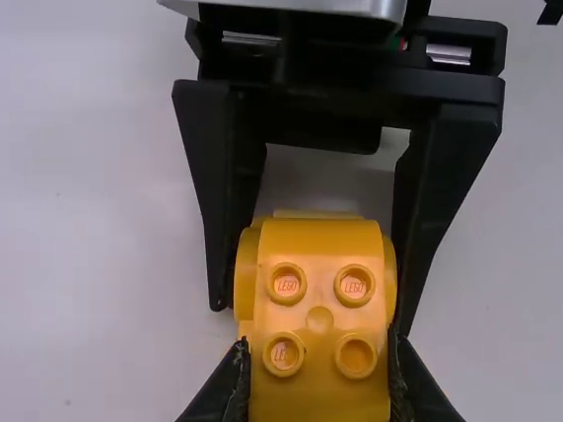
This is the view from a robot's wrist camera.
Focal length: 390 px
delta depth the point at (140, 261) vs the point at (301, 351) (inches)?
Roughly 3.2 in farther from the camera.
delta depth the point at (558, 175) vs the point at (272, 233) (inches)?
Roughly 3.3 in farther from the camera.
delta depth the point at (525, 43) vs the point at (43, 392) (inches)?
Roughly 3.8 in farther from the camera.
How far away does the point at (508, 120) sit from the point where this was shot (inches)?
Looks like 8.1 in.
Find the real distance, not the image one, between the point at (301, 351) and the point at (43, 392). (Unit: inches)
Best guess: 4.4 in.
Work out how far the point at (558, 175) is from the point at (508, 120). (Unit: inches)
Close to 1.5 in.
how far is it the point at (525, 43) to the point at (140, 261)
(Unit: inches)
Looks like 10.2 in.
